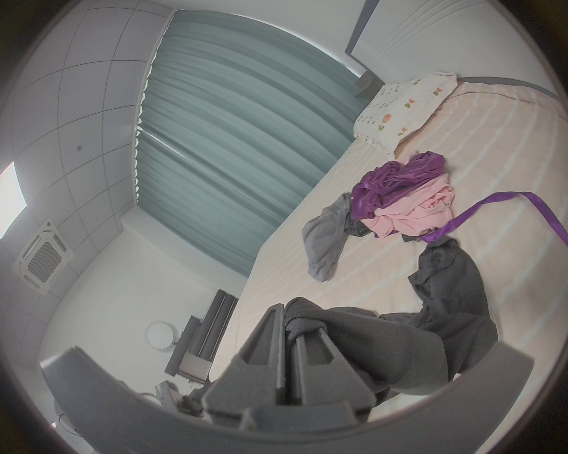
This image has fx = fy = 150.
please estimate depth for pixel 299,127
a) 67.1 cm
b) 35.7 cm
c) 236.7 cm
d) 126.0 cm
d
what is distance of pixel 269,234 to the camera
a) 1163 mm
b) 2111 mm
b
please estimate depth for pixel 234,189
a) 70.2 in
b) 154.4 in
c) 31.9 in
a
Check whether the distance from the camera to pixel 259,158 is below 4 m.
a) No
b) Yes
b
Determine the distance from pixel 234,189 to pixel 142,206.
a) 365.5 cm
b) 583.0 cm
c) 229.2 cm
c
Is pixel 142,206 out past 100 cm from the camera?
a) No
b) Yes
b
